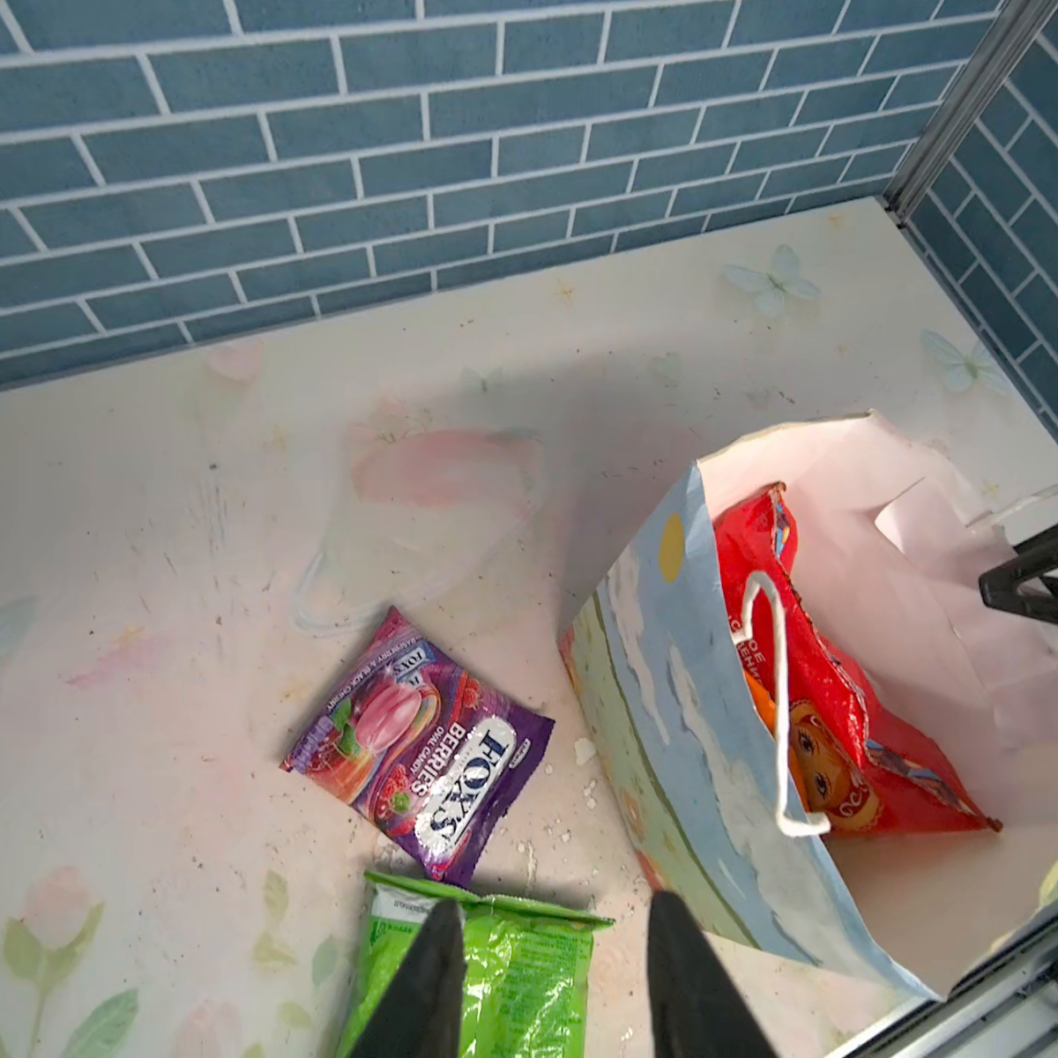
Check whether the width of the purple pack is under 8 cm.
No.
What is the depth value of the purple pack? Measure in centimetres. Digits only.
43.2
